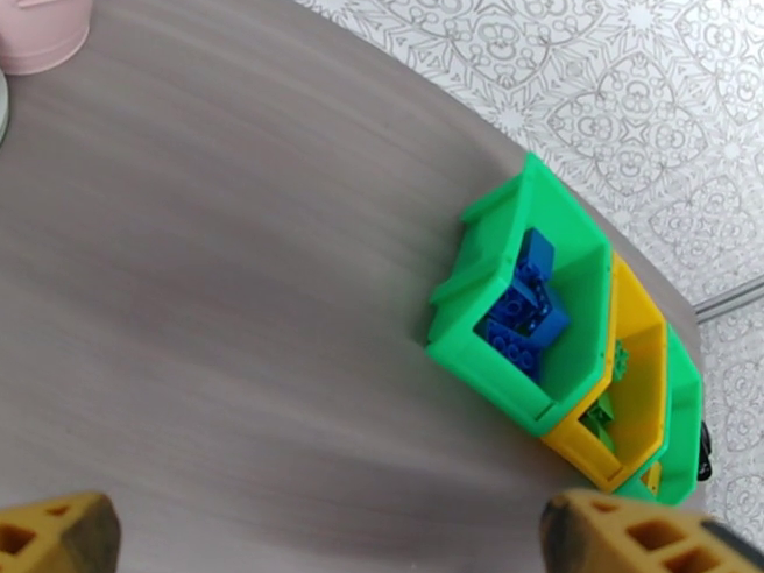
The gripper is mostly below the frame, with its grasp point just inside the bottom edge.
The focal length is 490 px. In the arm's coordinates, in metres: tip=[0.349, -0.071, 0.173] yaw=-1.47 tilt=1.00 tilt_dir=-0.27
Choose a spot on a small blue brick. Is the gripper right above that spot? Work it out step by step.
Small blue brick: pixel (536, 257)
Where the gripper would land: (165, 504)
Error right in the image ~ 0.270 m
Error up in the image ~ 0.190 m
Image right, in the arm's axes = (cos(yaw), sin(yaw)) = (cos(-1.47), sin(-1.47)) = (0.101, -0.995)
Image up, in the arm's axes = (-sin(yaw), cos(yaw)) = (0.995, 0.101)
Move = error right * image right + error up * image up = 0.270 * (0.101, -0.995) + 0.190 * (0.995, 0.101) = (0.216, -0.249) m
New position = tip + move = (0.349, -0.071) + (0.216, -0.249) = (0.565, -0.320) m
Length of the move = sqrt(0.216**2 + (-0.249)**2) = 0.330 m
Lined up (within 0.02 m)? 0.330 >= 0.02, so no
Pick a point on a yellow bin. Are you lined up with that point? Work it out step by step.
Yellow bin: pixel (636, 322)
Where the gripper would land: (165, 504)
Error right in the image ~ 0.415 m
Error up in the image ~ 0.149 m
Image right, in the arm's axes = (cos(yaw), sin(yaw)) = (cos(-1.47), sin(-1.47)) = (0.101, -0.995)
Image up, in the arm's axes = (-sin(yaw), cos(yaw)) = (0.995, 0.101)
Move = error right * image right + error up * image up = 0.415 * (0.101, -0.995) + 0.149 * (0.995, 0.101) = (0.190, -0.398) m
New position = tip + move = (0.349, -0.071) + (0.190, -0.398) = (0.539, -0.469) m
Length of the move = sqrt(0.190**2 + (-0.398)**2) = 0.441 m
Lined up (within 0.02 m)? 0.441 >= 0.02, so no
